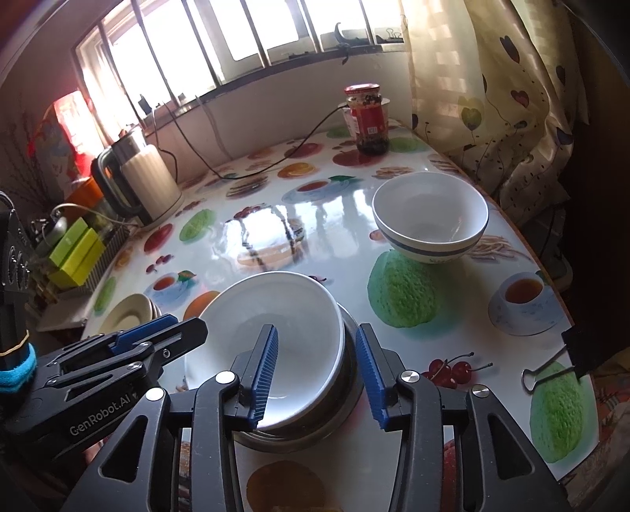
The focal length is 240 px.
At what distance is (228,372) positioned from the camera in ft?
0.26

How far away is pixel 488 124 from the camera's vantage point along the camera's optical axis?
13.20 inches

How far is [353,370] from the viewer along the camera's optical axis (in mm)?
143

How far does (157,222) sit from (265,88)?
43.3 cm

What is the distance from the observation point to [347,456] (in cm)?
13.5

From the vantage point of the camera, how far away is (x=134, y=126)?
1.687 ft

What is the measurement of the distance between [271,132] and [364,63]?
319 mm

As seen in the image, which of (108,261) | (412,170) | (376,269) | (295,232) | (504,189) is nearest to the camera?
(376,269)

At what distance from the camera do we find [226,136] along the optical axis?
0.58 meters

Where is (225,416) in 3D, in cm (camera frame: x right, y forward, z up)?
(-2.8, 6.2, -4.7)

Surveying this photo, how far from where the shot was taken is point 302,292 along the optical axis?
16.5 centimetres

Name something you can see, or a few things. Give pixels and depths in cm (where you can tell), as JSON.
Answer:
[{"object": "steel bowl", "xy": [350, 378], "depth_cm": 14.1}, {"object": "binder clip", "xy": [547, 366]}, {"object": "blue band", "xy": [433, 250]}, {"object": "white bowl", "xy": [306, 334], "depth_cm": 15.8}]

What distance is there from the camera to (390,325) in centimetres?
19.8

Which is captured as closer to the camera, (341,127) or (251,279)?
(251,279)

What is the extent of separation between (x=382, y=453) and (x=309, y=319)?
0.376ft

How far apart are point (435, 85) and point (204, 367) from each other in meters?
0.61

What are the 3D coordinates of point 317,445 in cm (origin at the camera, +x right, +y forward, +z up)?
(0.2, 14.6, -13.4)

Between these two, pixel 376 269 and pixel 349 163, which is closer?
pixel 376 269
